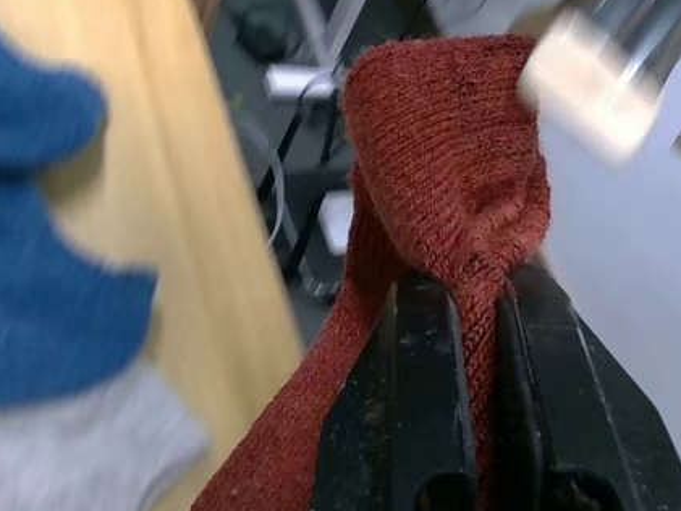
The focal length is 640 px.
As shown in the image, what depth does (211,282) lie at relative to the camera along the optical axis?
265 millimetres

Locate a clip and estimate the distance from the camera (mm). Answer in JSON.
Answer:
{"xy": [604, 50], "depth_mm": 91}

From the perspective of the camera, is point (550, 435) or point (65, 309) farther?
point (65, 309)

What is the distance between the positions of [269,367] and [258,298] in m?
0.030

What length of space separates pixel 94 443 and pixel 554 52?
0.192 metres

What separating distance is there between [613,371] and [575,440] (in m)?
0.011

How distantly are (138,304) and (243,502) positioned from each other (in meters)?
0.161

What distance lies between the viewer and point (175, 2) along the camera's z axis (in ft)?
1.136

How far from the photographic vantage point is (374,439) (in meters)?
0.066

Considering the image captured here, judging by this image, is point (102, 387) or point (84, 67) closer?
point (102, 387)

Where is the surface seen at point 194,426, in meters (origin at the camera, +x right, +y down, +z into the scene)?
(-0.050, 0.059, 0.230)

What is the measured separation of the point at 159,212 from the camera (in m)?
0.274

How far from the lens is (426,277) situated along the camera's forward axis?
8.6cm

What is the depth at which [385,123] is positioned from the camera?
0.090 metres

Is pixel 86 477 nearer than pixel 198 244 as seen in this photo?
Yes

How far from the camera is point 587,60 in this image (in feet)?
0.297

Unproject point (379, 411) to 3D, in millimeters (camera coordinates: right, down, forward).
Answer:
(4, 17, 68)

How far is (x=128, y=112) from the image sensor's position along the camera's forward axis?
0.974ft
